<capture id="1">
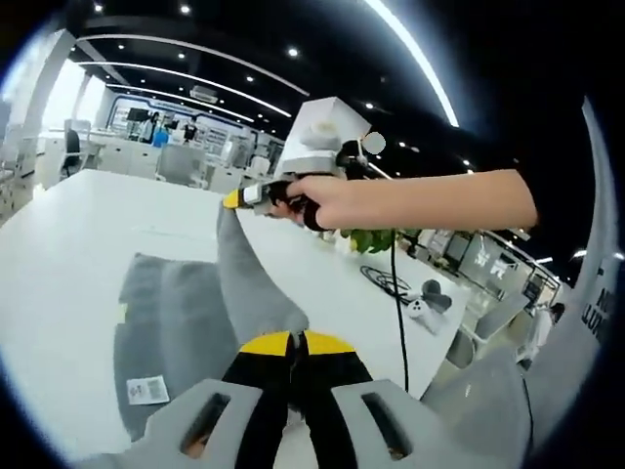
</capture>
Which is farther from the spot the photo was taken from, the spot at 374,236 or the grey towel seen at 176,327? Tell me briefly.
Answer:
The spot at 374,236 is more distant.
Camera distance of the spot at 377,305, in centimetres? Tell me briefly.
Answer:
54.5cm from the camera.
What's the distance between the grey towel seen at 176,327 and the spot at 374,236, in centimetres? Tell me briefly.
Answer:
Roughly 69.0cm in a straight line.
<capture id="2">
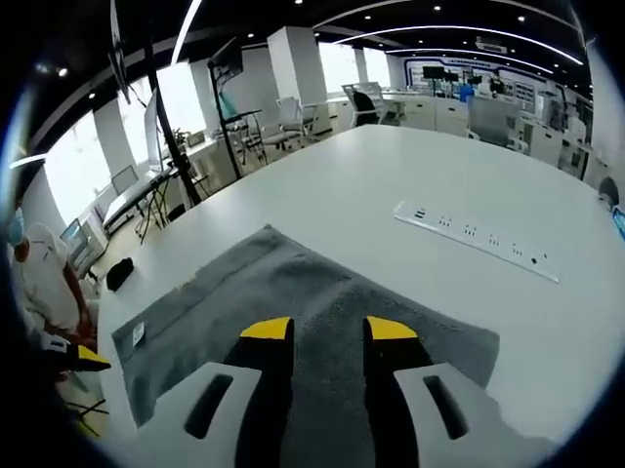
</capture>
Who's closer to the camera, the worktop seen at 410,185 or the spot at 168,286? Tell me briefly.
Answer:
The spot at 168,286, by the look of it.
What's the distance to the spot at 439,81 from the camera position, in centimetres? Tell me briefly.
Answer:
The camera is 379.2cm from the spot at 439,81.
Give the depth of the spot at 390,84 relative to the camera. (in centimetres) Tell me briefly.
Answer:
It's 516.6cm away.
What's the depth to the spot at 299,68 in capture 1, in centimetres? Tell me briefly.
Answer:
Around 272.5cm.
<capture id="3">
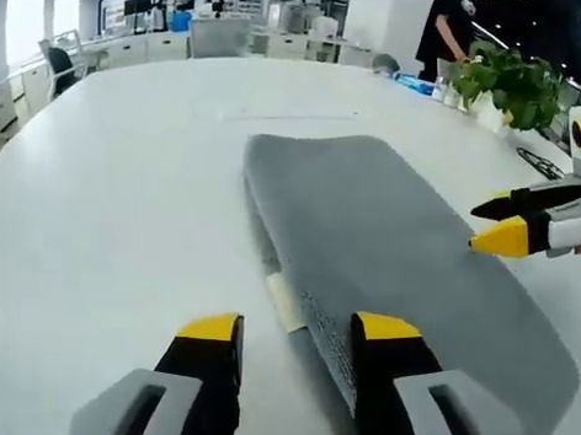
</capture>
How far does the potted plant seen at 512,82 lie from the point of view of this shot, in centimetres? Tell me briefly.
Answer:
43.4cm.
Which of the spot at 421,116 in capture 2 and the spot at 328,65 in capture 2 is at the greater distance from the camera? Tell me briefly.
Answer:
I'd go with the spot at 328,65 in capture 2.
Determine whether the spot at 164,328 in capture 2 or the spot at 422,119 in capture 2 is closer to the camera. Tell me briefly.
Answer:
The spot at 164,328 in capture 2 is nearer.
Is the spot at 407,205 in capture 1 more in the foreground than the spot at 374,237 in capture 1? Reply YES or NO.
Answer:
YES.
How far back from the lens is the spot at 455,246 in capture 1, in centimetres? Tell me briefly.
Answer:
Approximately 530.5cm.
